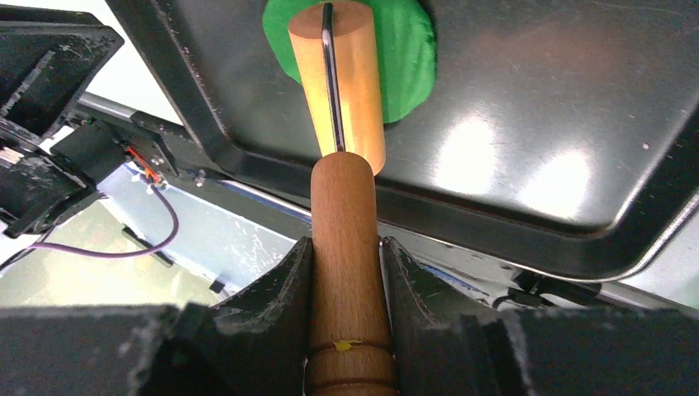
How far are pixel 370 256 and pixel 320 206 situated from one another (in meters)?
0.03

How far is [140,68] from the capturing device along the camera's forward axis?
0.31 meters

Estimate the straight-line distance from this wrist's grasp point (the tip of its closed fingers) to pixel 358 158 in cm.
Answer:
3.5

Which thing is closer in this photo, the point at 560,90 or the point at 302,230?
the point at 560,90

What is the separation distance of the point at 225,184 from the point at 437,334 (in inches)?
15.25

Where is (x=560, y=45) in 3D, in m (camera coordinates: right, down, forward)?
(0.088, -0.065, 0.149)

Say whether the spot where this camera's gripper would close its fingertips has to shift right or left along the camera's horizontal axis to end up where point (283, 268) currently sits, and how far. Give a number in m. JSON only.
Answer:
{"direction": "left", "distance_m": 0.020}

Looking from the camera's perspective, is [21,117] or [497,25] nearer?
[497,25]

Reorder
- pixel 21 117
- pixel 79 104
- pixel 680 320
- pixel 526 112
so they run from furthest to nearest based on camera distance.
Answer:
pixel 79 104, pixel 21 117, pixel 526 112, pixel 680 320

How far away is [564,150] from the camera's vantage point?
0.18m

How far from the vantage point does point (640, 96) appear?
0.488 feet

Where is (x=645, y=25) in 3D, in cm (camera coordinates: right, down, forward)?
(10.9, -6.4, 13.1)

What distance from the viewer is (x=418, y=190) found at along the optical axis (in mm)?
263

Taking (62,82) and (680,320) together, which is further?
(62,82)

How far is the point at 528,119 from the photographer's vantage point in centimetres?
18.0

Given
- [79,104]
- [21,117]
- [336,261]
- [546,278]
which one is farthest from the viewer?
[79,104]

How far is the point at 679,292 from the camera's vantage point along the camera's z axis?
220 millimetres

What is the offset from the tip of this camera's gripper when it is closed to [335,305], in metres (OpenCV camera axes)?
(-0.005, 0.015, -0.041)

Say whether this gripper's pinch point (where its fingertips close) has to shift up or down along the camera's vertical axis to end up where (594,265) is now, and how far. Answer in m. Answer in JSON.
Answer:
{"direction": "down", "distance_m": 0.022}

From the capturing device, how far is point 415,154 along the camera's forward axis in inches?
9.34

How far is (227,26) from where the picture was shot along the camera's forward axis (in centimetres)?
22.6

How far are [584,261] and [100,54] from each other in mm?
324

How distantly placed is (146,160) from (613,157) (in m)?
0.47

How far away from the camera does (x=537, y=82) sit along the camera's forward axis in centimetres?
16.5

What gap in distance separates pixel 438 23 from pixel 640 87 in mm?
89

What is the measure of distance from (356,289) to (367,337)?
1.5 centimetres

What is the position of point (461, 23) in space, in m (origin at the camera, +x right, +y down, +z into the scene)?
(0.049, -0.080, 0.160)
